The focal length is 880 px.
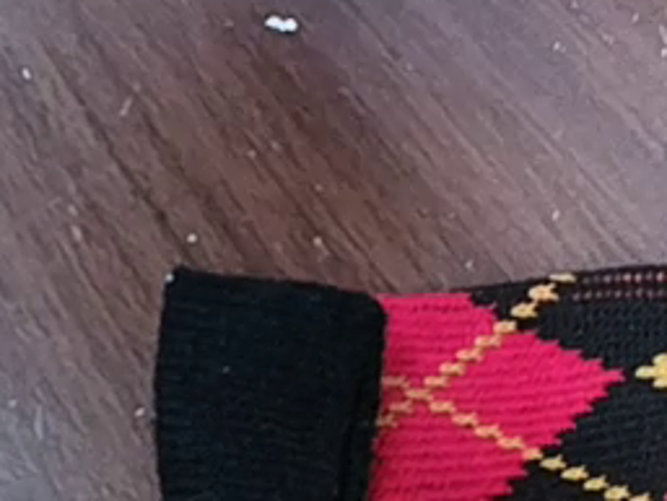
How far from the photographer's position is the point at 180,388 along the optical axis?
0.335 ft

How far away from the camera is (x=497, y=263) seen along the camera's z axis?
13.0 centimetres

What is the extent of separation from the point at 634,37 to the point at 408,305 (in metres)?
0.07

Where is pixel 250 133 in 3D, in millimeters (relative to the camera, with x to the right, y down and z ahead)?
(-12, -17, 131)

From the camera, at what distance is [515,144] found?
0.14m

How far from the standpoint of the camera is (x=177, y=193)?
12.4cm

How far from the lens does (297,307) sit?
0.11 metres

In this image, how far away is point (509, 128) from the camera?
0.14 m

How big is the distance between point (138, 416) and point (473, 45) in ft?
0.27

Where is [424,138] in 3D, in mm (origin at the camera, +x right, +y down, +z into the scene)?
(14, -17, 137)

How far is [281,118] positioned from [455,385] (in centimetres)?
4.8

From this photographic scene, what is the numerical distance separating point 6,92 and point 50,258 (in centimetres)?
2.9

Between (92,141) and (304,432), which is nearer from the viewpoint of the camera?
(304,432)

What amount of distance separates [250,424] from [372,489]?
1.8 cm

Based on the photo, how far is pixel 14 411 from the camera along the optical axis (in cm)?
10.7

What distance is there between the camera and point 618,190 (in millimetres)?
141

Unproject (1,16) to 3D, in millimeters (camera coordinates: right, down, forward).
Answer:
(-53, -37, 130)

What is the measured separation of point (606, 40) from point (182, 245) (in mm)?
87

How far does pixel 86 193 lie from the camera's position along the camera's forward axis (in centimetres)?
12.1
